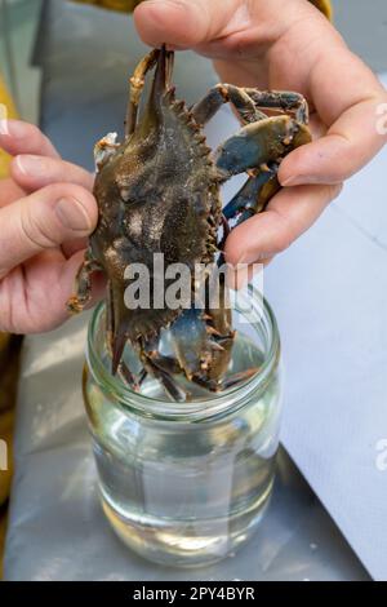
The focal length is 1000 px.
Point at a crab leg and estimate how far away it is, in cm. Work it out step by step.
Position in the image: (250, 103)
Endpoints: (196, 103), (307, 105)
Size in the image = √((307 - 196)² + (105 - 103)²) = 111 px
Physical size ≈ 5.3 cm
Depth = focal length · physical size / size in the image = 1000 · 5.3 / 111 = 47.7 cm
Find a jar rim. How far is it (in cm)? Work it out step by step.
Position in the image: (187, 407)
Endpoints: (102, 389), (277, 363)
Size in the image = √((277 - 102)² + (389 - 363)²) = 177 px
Physical size ≈ 8.2 cm
Depth = focal length · physical size / size in the image = 1000 · 8.2 / 177 = 46.3 cm
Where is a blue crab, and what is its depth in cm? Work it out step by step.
Position in the image: (179, 215)
Endpoints: (138, 388), (213, 88)
Size in the image = √((213 - 138)² + (388 - 88)²) = 309 px
Physical size ≈ 13.8 cm
Depth = focal length · physical size / size in the image = 1000 · 13.8 / 309 = 44.7 cm
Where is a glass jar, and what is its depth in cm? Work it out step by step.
Position in the image: (187, 450)
Endpoints: (148, 558), (254, 292)
Size in the image = √((254 - 148)² + (558 - 292)²) = 286 px
Physical size ≈ 14.3 cm
Depth = focal length · physical size / size in the image = 1000 · 14.3 / 286 = 50.0 cm
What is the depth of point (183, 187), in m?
0.438
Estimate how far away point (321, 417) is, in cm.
54.8
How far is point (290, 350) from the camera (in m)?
0.583
